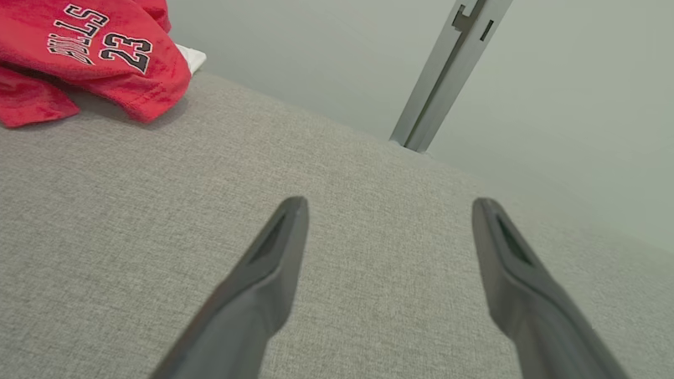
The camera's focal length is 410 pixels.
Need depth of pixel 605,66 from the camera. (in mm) 654 mm, roughly.
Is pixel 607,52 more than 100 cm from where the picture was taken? No.
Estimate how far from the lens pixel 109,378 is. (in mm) It's 177 mm away.
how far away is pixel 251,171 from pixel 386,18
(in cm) Roughly 44.7 cm.
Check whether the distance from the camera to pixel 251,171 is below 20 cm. No.
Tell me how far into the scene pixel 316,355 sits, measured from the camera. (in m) Maybe 0.213 m.
